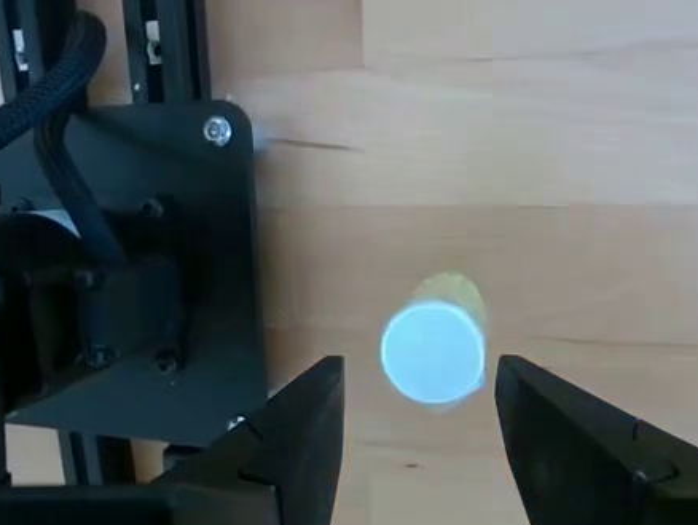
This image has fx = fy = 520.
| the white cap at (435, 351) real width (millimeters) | 26 |
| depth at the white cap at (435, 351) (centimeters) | 13.1 |
